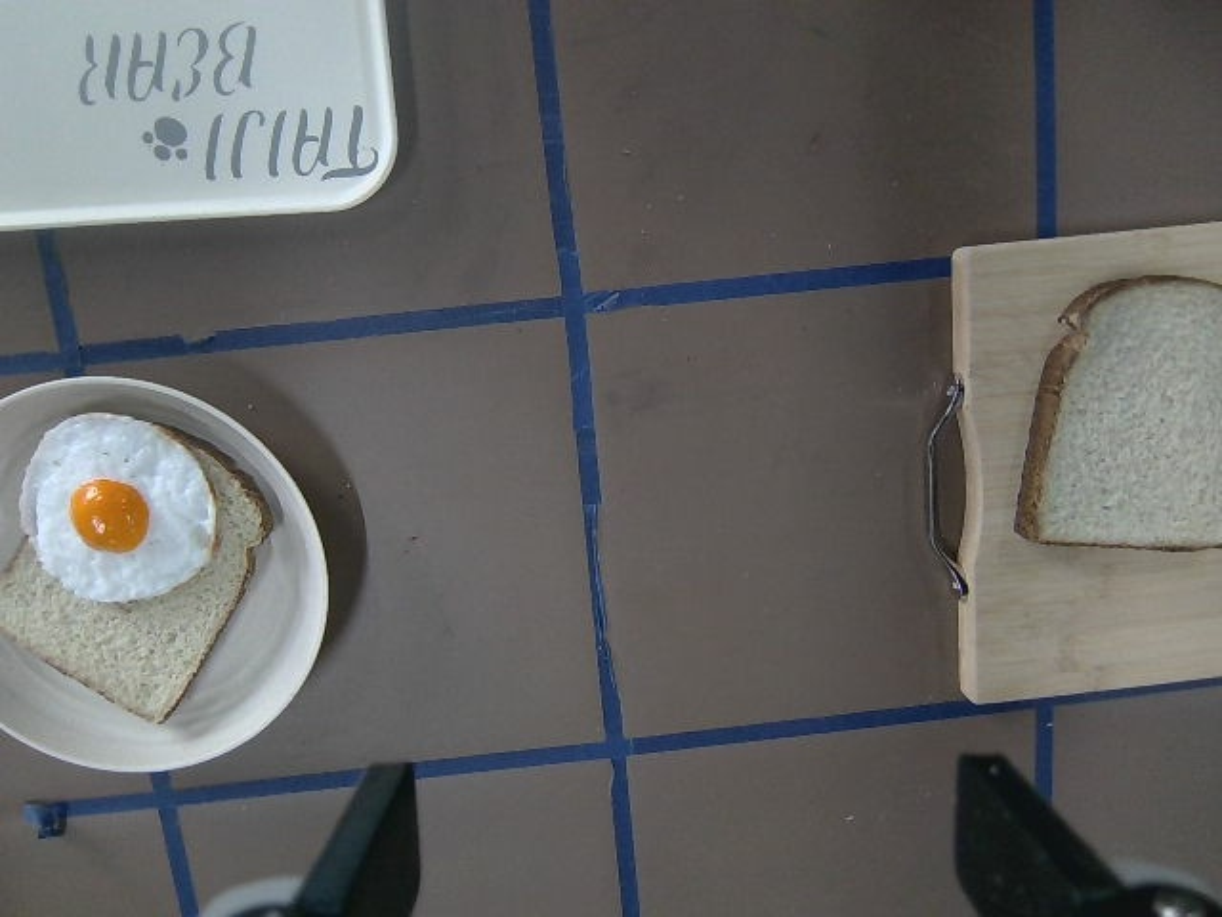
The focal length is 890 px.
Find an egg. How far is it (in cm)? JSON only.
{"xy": [117, 507], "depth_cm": 41.5}
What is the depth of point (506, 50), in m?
0.414
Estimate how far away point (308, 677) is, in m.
0.469
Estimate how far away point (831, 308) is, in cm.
44.3
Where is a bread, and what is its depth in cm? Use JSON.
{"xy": [1121, 472], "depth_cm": 44.0}
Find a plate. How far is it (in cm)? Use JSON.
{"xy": [260, 660], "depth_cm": 45.6}
